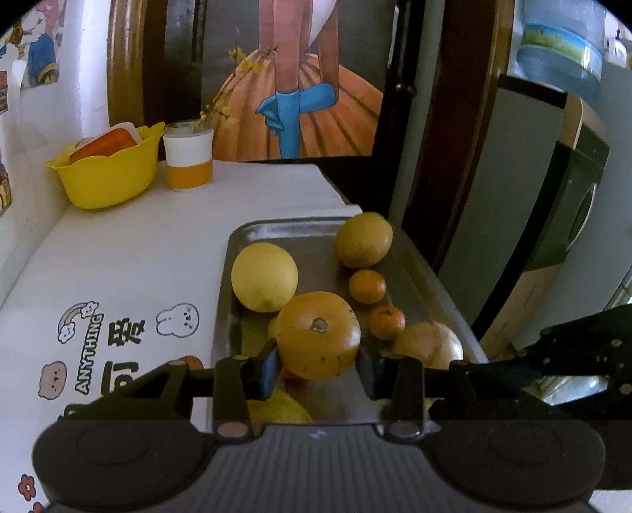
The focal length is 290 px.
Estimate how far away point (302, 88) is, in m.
0.74
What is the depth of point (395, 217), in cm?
118.8
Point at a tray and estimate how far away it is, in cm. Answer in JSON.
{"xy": [413, 287], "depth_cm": 28.7}
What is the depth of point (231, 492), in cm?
3.8
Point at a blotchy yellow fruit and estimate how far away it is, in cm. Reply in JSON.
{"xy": [264, 273], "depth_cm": 22.6}
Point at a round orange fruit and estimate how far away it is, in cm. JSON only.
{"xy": [367, 285], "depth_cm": 25.4}
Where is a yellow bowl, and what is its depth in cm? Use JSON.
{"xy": [95, 182], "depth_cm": 31.2}
